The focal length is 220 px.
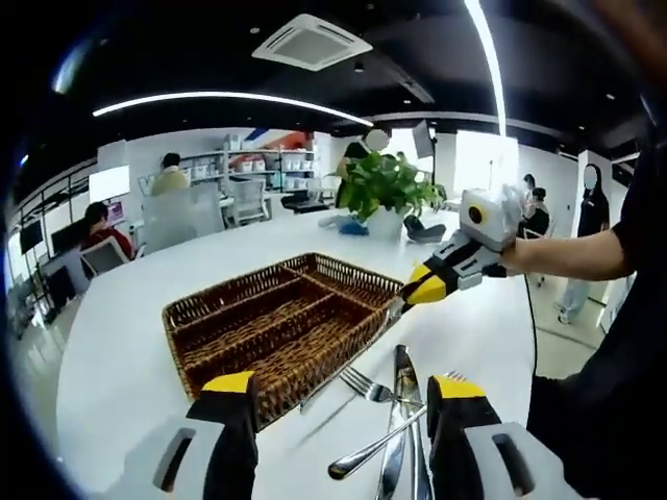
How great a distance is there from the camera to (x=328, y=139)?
553.0 cm

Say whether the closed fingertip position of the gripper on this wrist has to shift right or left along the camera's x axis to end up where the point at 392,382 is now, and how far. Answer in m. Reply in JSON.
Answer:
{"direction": "right", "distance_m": 0.060}

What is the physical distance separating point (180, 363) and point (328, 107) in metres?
4.984

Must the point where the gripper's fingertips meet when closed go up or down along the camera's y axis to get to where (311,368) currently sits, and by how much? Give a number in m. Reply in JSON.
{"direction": "down", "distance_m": 0.052}

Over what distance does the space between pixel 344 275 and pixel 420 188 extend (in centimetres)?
45.6

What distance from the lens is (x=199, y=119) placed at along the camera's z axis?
277.0 cm

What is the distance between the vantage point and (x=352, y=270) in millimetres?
440

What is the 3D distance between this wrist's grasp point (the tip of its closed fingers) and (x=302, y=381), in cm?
11.2

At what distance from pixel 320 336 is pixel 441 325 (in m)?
0.203

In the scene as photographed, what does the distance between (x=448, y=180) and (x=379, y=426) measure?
5.428m

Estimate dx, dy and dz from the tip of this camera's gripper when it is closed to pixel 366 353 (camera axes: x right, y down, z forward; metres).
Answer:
(0.031, 0.066, 0.165)

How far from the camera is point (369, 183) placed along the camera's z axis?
0.688 metres

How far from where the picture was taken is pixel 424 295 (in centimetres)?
24.4

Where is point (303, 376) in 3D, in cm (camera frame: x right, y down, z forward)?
(-4.3, 11.0, 20.4)

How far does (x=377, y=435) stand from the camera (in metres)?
0.174

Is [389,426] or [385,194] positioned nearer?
[389,426]

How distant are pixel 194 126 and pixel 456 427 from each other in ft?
16.271

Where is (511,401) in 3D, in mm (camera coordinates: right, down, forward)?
(211, 168, 181)

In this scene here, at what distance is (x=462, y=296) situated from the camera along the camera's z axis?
0.429 m

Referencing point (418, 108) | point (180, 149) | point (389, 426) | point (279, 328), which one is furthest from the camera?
point (418, 108)

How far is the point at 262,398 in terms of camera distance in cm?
16.4

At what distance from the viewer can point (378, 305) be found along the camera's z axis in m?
0.390

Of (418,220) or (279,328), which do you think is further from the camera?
(418,220)

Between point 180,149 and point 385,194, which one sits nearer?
point 385,194

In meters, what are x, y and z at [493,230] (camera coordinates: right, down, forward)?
(0.171, -0.045, 0.209)

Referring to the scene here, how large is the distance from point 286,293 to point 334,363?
0.574ft

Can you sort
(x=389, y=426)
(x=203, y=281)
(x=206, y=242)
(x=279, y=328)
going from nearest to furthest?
(x=389, y=426) < (x=279, y=328) < (x=203, y=281) < (x=206, y=242)
